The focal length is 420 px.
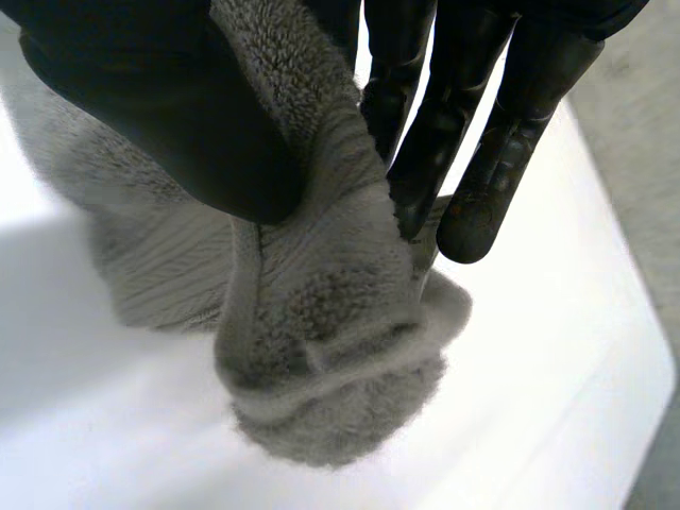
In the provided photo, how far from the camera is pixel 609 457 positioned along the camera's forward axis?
0.432 meters

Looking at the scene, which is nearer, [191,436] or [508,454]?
[191,436]

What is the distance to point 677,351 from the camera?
0.605m

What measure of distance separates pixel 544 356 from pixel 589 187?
0.299 m

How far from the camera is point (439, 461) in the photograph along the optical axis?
0.965 feet

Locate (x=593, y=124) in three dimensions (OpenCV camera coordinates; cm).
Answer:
(36.8, -18.1, 59.3)

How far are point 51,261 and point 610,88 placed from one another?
669 millimetres

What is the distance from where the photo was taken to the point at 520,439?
1.149 ft

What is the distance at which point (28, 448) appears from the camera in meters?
0.174

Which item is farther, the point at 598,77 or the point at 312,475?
the point at 598,77

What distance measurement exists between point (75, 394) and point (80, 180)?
10.0cm

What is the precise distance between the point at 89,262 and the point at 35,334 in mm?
39

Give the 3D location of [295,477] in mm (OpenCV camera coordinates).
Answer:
(-23, 127, 234)

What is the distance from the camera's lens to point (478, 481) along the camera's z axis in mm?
311

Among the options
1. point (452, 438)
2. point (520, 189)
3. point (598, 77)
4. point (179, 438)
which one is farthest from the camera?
point (598, 77)

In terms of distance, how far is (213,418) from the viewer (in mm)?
217

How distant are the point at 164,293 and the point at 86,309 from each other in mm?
35

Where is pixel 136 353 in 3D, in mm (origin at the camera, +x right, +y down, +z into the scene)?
(-98, 50, 205)

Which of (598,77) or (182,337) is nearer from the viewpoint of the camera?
(182,337)

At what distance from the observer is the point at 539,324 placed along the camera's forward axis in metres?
0.408

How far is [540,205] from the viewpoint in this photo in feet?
1.557

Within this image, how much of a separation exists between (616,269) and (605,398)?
7.64 inches

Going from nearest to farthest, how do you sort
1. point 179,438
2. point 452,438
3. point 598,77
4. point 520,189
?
point 179,438 < point 452,438 < point 520,189 < point 598,77
